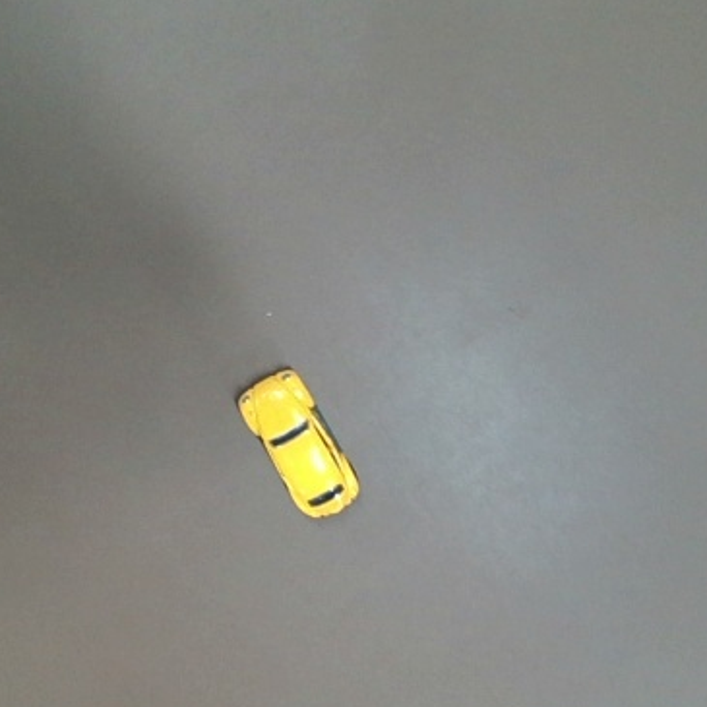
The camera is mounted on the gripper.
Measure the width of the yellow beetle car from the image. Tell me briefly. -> About 4.1 centimetres.
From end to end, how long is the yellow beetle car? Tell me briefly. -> 10.3 centimetres, roughly.
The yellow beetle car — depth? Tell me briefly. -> It's 48.7 centimetres away.
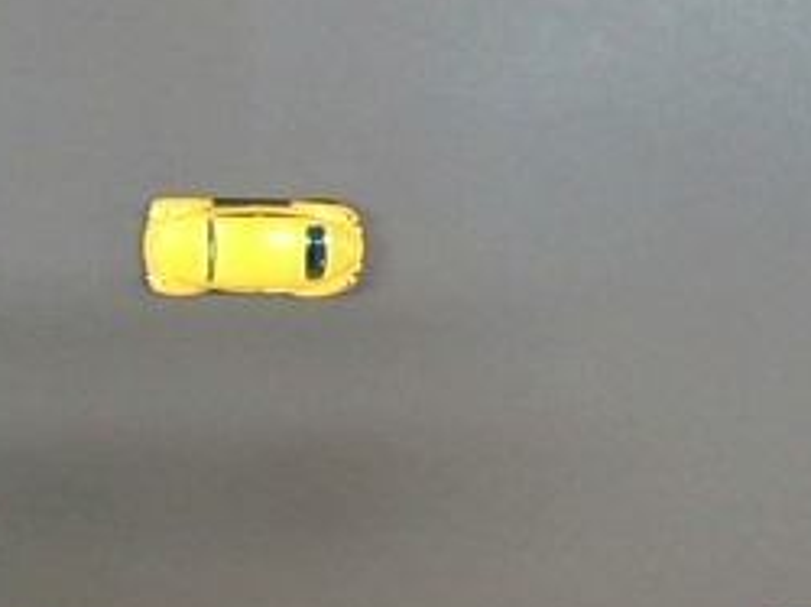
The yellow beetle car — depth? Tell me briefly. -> It's 58.5 centimetres away.
